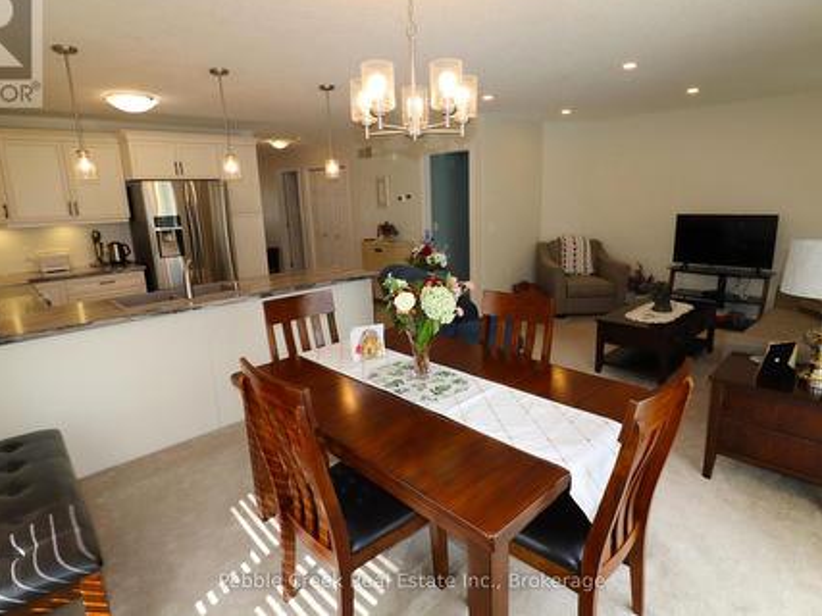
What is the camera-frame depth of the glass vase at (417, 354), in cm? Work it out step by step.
Edges: (410, 331), (419, 377)
True span across the view ≈ 19.9 cm
Span in the image = √((419 - 410)² + (377 - 331)²) = 47 px
Focal length ≈ 450 px
Distance = focal length × true span / span in the image = 450 × 19.9 / 47 = 190.5 cm
